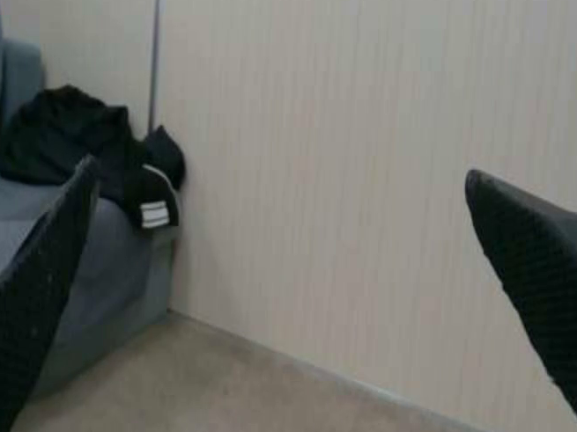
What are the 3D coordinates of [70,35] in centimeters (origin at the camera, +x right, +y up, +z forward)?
(-68.3, 42.5, 128.4)

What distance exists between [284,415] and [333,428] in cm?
10.2

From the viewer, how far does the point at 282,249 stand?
44.06 inches

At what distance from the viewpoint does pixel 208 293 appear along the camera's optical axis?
1.202 meters

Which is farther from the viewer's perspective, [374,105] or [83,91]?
[83,91]

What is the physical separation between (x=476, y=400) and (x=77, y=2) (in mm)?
1358

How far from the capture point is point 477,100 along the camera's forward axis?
94.4cm

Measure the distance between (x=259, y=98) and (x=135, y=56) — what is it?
1.326 ft

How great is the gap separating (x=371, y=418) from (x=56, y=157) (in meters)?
0.875

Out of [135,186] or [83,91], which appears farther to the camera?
[83,91]

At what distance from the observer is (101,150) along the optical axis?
1088 mm

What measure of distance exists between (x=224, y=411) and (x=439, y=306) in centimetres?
50.5

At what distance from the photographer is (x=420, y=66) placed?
0.973 m

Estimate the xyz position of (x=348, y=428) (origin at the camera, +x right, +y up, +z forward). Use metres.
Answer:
(0.122, -0.333, 0.926)

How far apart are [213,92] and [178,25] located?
0.179 m

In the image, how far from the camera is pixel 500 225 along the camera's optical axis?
11.1cm

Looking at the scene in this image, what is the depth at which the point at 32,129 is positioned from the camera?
1110 millimetres

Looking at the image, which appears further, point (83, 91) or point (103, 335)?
point (83, 91)

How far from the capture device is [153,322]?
1173 millimetres

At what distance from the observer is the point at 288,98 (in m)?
1.077

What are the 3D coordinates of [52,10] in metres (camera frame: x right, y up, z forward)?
(-0.755, 0.495, 1.300)
